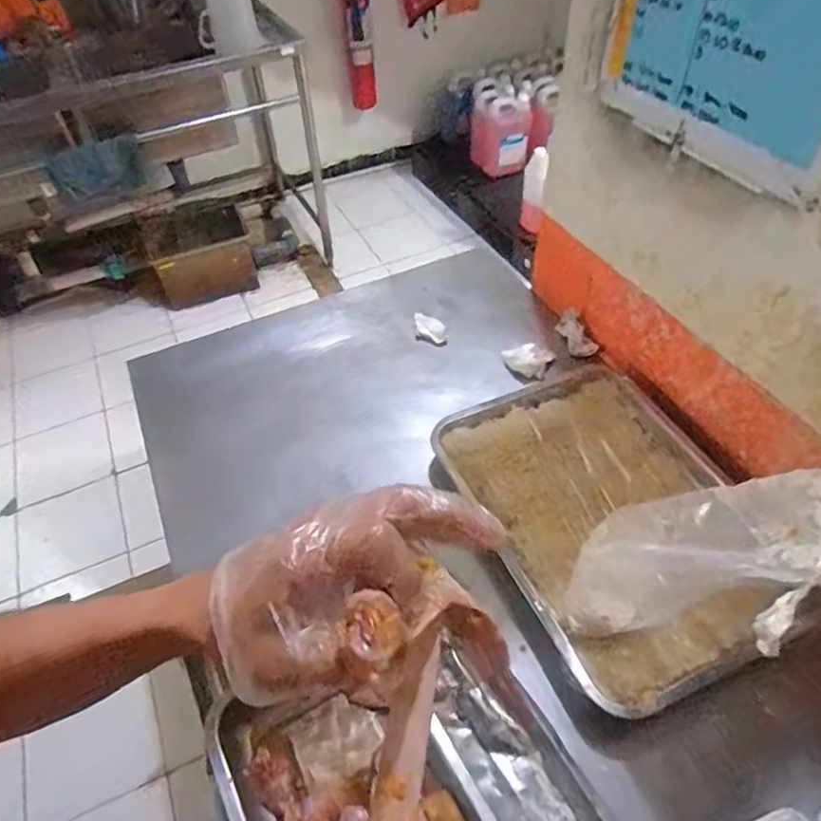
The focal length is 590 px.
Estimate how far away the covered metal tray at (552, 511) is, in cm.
67.4
